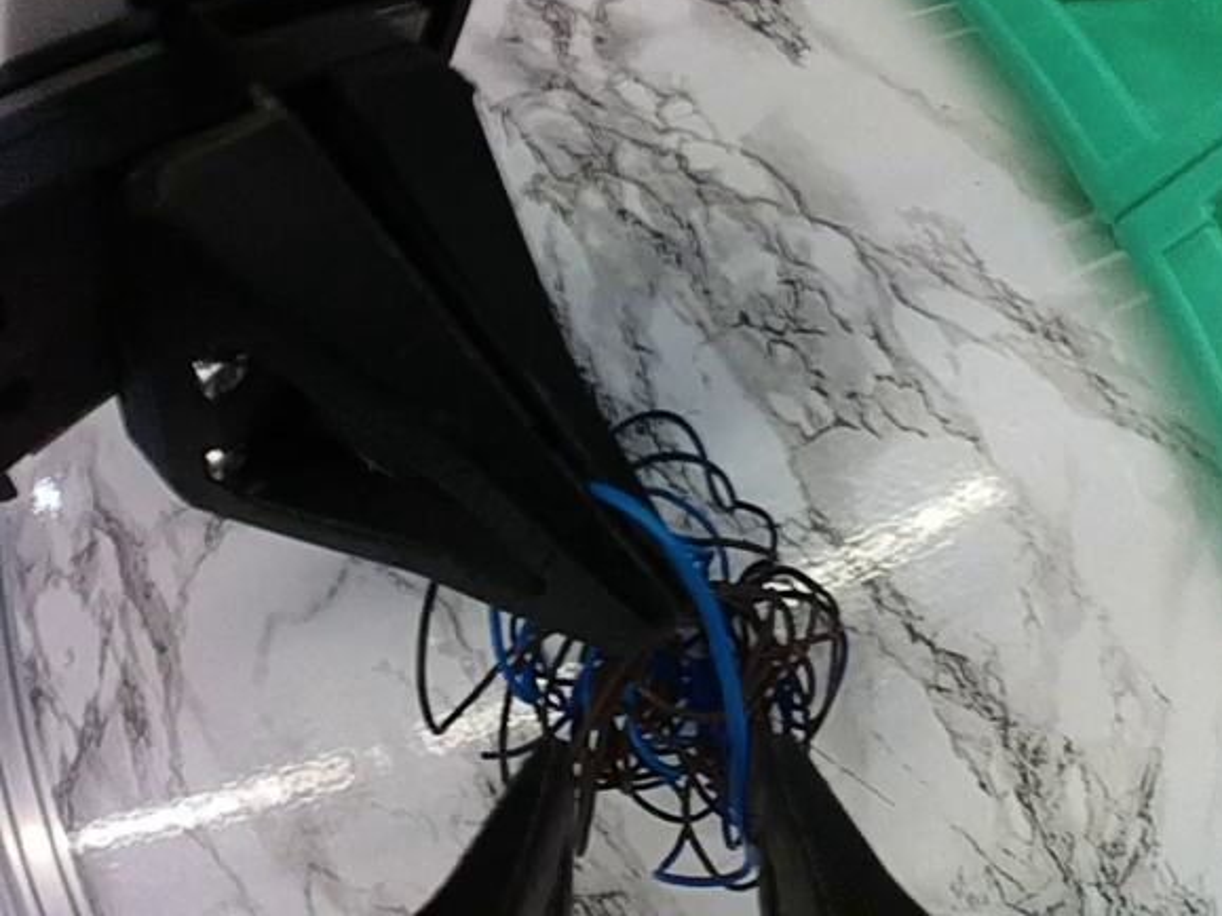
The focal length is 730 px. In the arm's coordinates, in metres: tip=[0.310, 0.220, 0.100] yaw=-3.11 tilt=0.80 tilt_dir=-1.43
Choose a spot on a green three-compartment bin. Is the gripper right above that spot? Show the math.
Green three-compartment bin: pixel (1174, 34)
Spot straight below the gripper: (702, 716)
Gap right in the picture ≈ 0.214 m
Gap up in the picture ≈ 0.239 m
Picture right, in the arm's axes = (cos(yaw), sin(yaw)) = (cos(-3.11), sin(-3.11)) = (-1.000, -0.032)
Picture up, in the arm's axes = (-sin(yaw), cos(yaw)) = (0.032, -1.000)
Move = gap right * picture right + gap up * picture up = 0.214 * (-1.000, -0.032) + 0.239 * (0.032, -1.000) = (-0.206, -0.246) m
Goal = tip + move = (0.310, 0.220) + (-0.206, -0.246) = (0.104, -0.026) m
Length of the move = sqrt((-0.206)^2 + (-0.246)^2) = 0.321 m
Lined up (within 0.02 m)? 0.321 >= 0.02, so no
